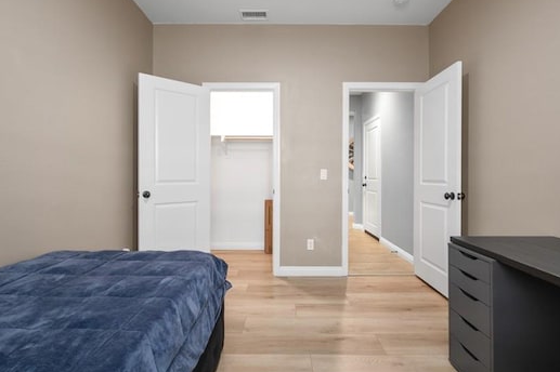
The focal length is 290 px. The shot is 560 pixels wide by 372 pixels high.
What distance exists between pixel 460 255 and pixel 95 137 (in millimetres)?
2665

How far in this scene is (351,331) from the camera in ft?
6.76

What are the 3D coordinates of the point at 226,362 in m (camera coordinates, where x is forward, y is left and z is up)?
(1.75, 0.31, -1.05)

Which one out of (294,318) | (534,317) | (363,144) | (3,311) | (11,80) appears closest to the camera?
(3,311)

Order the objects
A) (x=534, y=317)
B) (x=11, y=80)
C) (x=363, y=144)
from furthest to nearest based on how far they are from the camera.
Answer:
(x=363, y=144) > (x=11, y=80) > (x=534, y=317)

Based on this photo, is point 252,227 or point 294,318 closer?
point 294,318

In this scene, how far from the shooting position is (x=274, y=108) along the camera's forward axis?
10.6 feet

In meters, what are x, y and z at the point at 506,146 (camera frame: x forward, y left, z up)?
(2.01, -1.63, 0.29)

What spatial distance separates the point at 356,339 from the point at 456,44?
269cm

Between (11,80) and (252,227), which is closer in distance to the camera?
(11,80)

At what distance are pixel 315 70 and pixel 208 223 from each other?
206cm

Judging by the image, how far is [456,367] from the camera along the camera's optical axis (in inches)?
63.3

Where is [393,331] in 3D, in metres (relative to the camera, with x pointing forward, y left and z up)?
(2.04, -0.81, -1.03)

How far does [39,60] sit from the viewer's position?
181 centimetres

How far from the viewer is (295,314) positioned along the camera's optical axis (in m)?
2.34

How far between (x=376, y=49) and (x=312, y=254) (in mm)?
2412

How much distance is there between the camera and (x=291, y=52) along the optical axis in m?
3.22

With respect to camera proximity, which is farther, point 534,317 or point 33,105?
point 33,105

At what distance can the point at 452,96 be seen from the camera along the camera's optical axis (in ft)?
7.78

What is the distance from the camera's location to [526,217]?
6.00ft

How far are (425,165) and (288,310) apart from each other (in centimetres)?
189

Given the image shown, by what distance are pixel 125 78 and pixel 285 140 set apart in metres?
1.64

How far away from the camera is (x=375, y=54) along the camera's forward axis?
318cm
